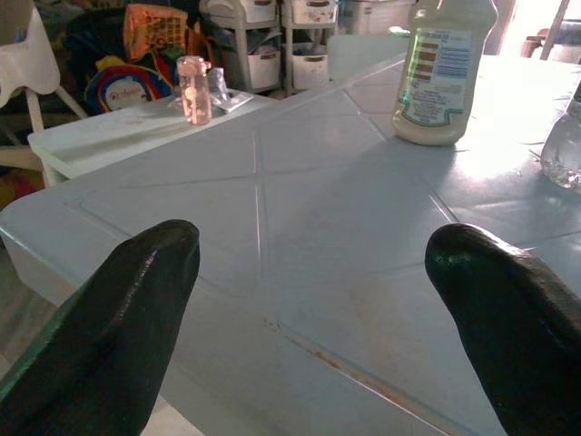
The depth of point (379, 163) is 27.5 cm.
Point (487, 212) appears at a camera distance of 21.9 cm.
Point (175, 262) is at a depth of 8.6 cm.
